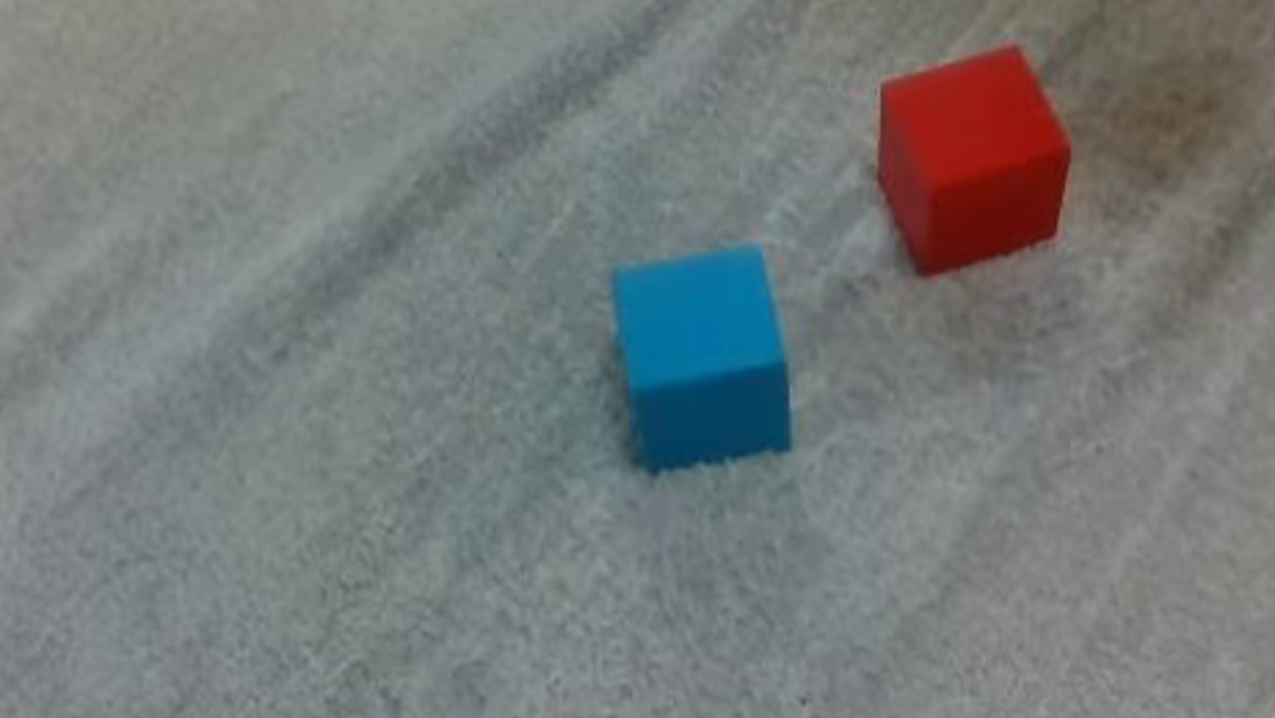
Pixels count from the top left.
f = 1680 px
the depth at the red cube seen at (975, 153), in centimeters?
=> 40.6 centimeters.
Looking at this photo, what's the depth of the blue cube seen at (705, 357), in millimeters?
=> The camera is 389 millimeters from the blue cube seen at (705, 357).
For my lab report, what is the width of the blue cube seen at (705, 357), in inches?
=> Roughly 1.5 inches.
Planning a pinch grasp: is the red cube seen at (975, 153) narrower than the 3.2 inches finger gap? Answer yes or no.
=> yes
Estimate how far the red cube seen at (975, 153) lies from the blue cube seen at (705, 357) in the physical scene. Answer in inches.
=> I'd say 3.3 inches.
